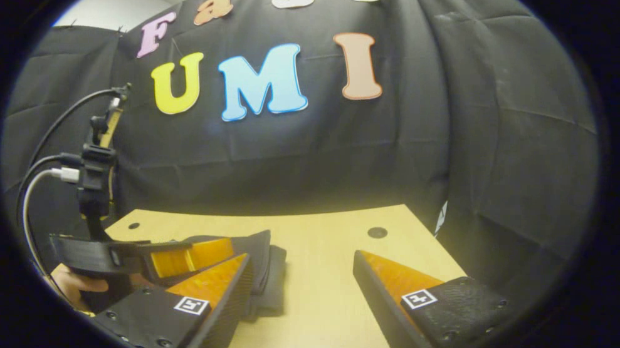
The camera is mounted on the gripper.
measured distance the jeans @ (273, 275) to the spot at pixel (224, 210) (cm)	44
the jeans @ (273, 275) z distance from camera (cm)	28
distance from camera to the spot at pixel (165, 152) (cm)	58
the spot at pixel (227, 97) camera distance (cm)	53
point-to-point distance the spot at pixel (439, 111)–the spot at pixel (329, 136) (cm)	37
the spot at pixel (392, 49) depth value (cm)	46
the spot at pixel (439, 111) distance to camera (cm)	51
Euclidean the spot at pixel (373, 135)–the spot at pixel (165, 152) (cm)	72
